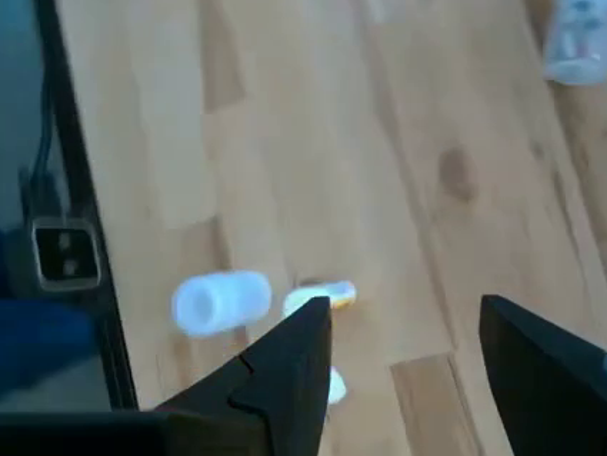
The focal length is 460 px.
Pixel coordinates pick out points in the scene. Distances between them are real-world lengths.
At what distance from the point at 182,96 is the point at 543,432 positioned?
0.317 meters

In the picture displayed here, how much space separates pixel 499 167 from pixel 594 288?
86 millimetres

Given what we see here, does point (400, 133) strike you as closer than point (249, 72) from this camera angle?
Yes

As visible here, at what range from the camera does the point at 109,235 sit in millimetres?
352

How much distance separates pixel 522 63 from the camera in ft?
0.833

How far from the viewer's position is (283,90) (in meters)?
0.307

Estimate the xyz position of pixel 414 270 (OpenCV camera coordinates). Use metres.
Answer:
(0.067, 0.026, 0.271)

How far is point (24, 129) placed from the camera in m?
0.380

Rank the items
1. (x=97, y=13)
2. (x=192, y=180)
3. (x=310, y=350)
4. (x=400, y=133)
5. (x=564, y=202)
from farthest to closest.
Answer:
(x=97, y=13), (x=192, y=180), (x=400, y=133), (x=564, y=202), (x=310, y=350)

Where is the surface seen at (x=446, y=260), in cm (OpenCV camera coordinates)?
(8.5, 1.9, 26.5)

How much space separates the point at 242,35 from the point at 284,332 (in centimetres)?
28.1

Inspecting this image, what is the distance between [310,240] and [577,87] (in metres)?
0.181

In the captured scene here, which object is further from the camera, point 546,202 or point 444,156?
point 444,156

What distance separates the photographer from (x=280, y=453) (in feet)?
0.210

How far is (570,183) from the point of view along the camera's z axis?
242mm

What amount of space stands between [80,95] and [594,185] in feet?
1.175

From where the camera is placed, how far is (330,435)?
28.6cm

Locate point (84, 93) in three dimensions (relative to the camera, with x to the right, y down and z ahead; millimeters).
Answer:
(-159, -99, 366)

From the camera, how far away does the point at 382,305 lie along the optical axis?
0.911ft

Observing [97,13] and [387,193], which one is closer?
[387,193]

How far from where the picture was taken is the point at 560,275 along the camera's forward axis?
24.2cm

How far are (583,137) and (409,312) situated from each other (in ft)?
0.464

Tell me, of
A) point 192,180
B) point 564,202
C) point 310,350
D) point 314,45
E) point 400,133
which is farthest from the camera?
point 192,180
